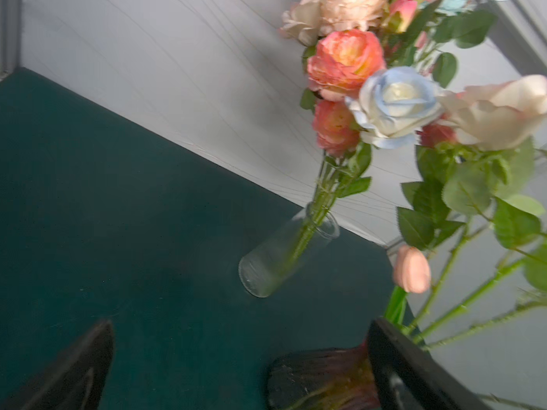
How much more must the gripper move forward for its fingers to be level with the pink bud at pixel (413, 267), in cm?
about 14.2 cm
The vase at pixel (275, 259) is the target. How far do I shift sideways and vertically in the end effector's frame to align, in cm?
6.3 cm right, 22.0 cm down
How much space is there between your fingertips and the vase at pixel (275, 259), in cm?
about 37.1 cm
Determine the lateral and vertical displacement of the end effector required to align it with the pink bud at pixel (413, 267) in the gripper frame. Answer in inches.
7.0 in right, 3.9 in down
